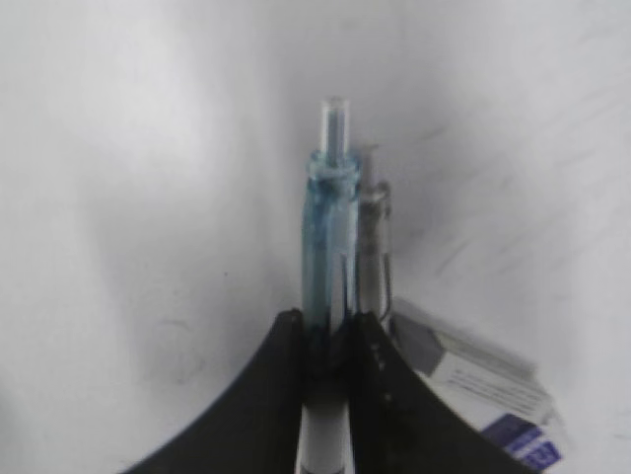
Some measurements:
Estimate the distance between the camera and the spot at (364, 380). No need to be exact. Reply in plain English. Answer: From the viewpoint of this photo, the spot at (364, 380) is 9 cm away.
Am I right that the blue-and-white eraser at (487, 389) is closer to the camera than the spot at (114, 183), or not? (Y/N) Answer: N
What distance separates the spot at (421, 249) from the camera? No need to be exact. Reply in plain English. Answer: Looking through the camera, the spot at (421, 249) is about 15 cm away.
Give me the depth of the spot at (143, 246). No need to be exact. Reply in plain English. Answer: The spot at (143, 246) has a depth from the camera of 14 cm.
what depth is the spot at (11, 183) at
No need to be exact. Reply in plain English. Answer: The distance between the camera and the spot at (11, 183) comes out to 13 cm.
depth from camera for the spot at (458, 225)
No need to be exact. Reply in plain English. Answer: The scene depth at the spot at (458, 225) is 15 cm.
Determine whether the spot at (370, 252) is positioned at a distance of less than 10 cm from the camera. (Y/N) Answer: N
I'd like to know the distance between the spot at (11, 183) and the blue-and-white eraser at (487, 389). No need to be exact. Reply in plain English. Answer: Between the spot at (11, 183) and the blue-and-white eraser at (487, 389), the distance is 15 cm.
